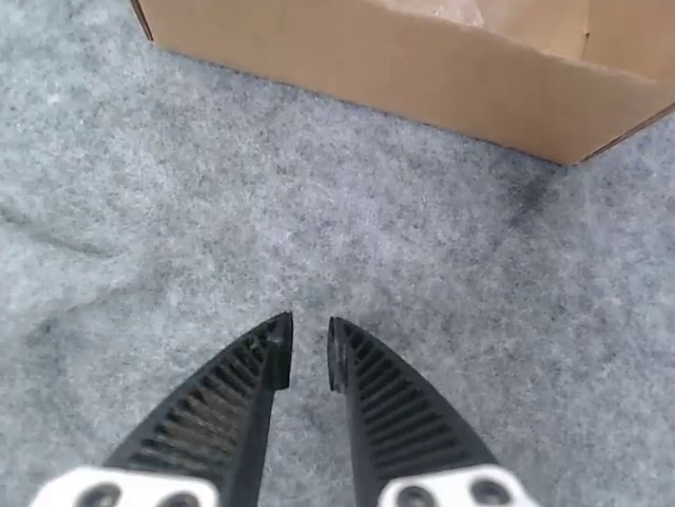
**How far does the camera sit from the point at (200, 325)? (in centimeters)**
14

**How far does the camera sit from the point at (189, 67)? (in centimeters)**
16

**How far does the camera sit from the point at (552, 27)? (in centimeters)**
17

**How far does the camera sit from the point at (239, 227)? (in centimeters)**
15

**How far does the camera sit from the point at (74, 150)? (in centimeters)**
15

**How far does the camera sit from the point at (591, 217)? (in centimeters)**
16

